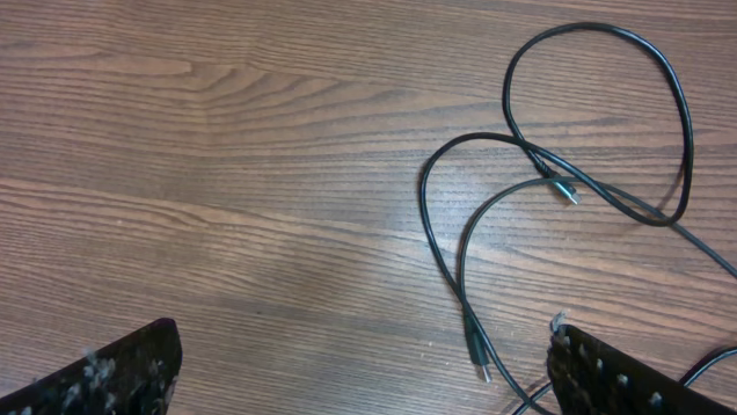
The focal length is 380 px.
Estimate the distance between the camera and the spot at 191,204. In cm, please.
31.4 centimeters

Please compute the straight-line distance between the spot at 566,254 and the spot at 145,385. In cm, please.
30.1 centimeters

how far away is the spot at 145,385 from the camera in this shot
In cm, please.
8.2 centimeters

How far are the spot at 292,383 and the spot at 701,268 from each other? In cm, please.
33.7 centimeters

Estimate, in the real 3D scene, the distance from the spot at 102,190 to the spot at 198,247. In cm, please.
9.9 centimeters

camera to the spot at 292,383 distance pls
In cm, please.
29.4 centimeters

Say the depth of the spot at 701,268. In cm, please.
29.6 centimeters

